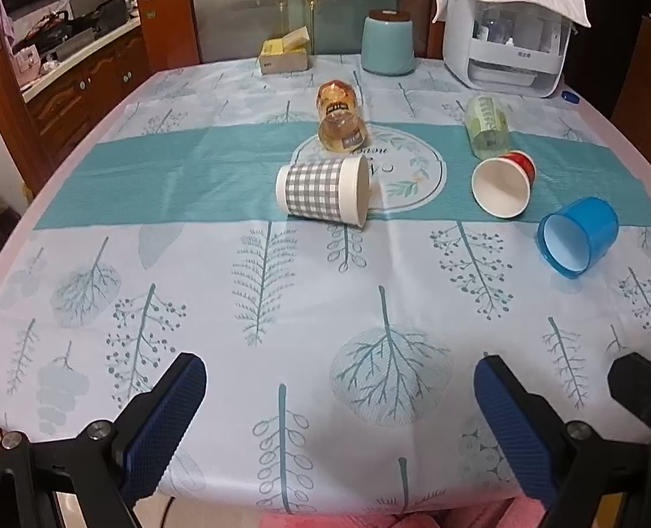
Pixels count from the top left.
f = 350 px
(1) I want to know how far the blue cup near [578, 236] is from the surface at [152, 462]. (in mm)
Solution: I get 399 millimeters.
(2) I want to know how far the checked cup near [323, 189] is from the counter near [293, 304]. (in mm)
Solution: I get 117 millimeters.
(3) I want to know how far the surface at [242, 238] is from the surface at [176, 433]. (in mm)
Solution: I get 303 millimeters.
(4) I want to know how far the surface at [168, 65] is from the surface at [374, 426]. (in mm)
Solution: I get 1035 millimeters.
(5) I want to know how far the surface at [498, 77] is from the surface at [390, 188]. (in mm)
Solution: I get 495 millimeters.
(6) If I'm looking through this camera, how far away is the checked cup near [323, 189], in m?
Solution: It's roughly 0.345 meters from the lens.
